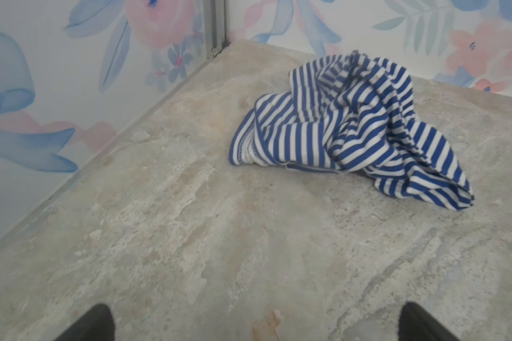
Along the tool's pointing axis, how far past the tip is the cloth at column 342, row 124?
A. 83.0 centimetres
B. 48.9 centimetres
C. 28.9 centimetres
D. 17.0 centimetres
D
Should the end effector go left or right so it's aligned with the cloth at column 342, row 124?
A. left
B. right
B
